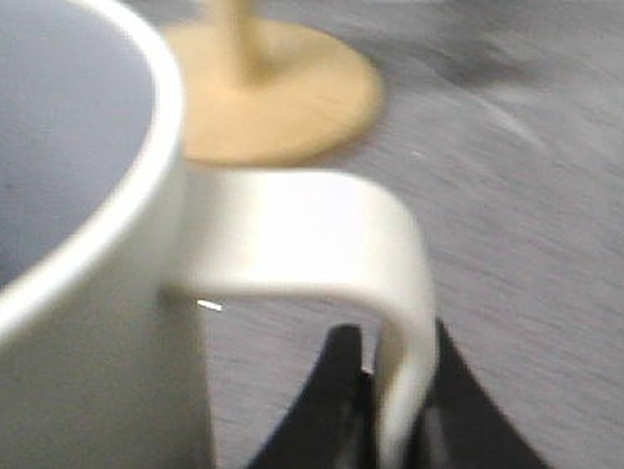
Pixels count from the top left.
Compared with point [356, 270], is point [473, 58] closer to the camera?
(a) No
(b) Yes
a
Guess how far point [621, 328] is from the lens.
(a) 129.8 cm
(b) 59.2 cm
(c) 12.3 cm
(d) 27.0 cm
d
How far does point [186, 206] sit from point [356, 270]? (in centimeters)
1.9 cm
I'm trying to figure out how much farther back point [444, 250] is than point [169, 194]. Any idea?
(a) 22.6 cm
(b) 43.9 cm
a
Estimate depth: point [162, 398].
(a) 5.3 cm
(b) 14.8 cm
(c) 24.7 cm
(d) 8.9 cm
d
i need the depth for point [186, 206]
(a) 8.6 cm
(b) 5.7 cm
a
